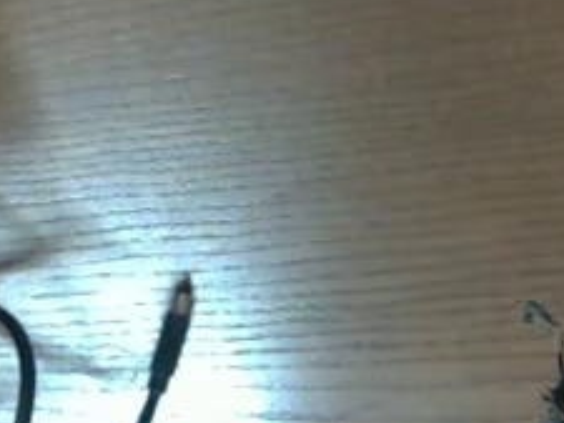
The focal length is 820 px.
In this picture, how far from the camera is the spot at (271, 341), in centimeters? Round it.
28 cm
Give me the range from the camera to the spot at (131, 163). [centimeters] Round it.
26 cm
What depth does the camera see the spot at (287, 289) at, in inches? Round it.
11 in
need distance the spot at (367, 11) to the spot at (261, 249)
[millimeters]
83 mm
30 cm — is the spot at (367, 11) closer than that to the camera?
yes
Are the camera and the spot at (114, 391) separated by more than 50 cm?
no
